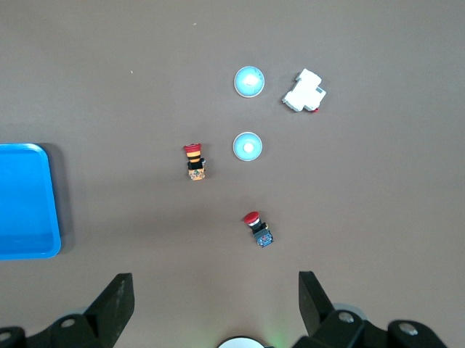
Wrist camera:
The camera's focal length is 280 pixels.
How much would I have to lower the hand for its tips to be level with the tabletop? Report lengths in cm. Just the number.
48
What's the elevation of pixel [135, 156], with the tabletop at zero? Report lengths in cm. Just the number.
0
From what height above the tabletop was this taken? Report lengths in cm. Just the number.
63
